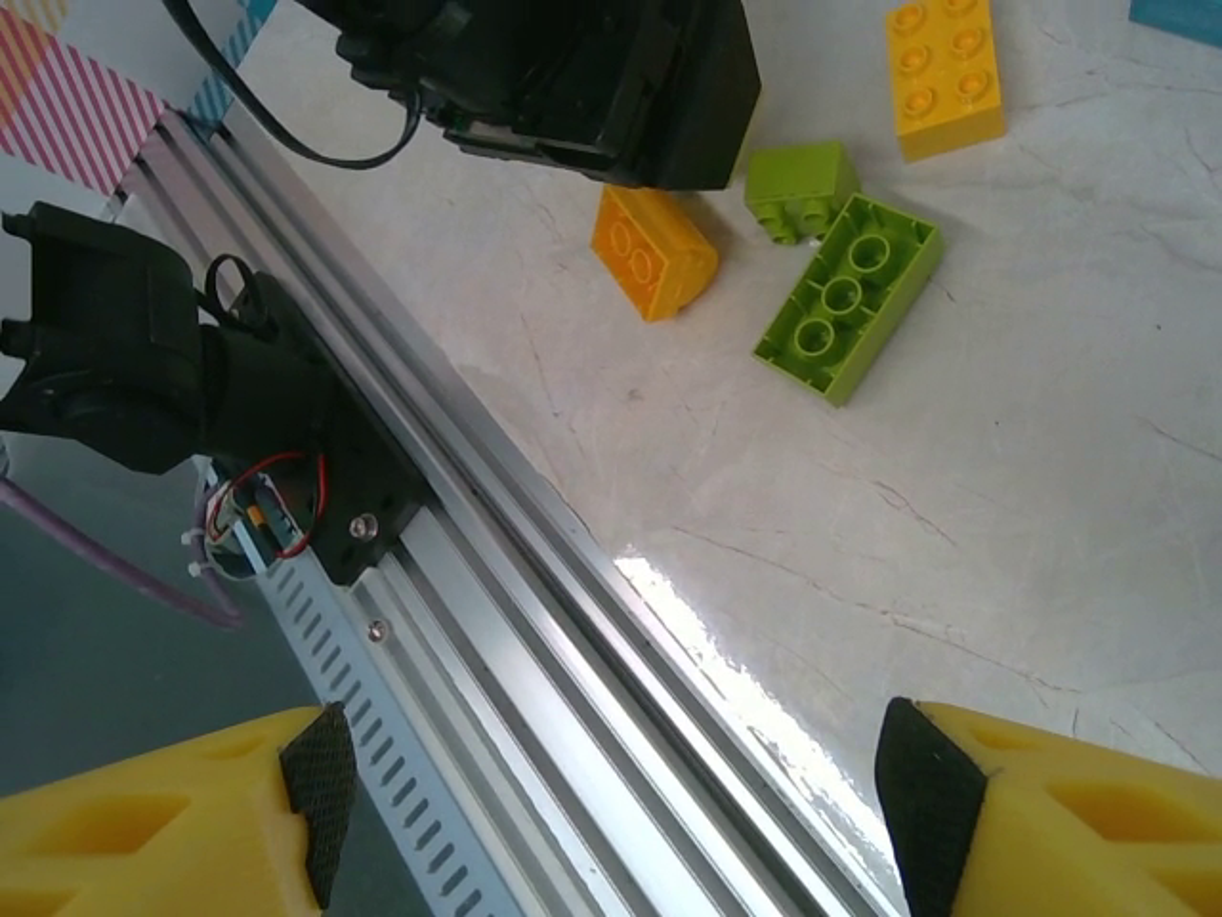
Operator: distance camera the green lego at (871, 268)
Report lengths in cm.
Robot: 24.2
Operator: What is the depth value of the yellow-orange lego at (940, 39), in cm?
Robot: 24.7
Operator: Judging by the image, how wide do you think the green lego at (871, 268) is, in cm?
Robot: 3.5
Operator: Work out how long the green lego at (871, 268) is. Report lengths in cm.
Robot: 6.2
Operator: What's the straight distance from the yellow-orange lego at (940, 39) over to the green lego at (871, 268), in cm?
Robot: 8.2
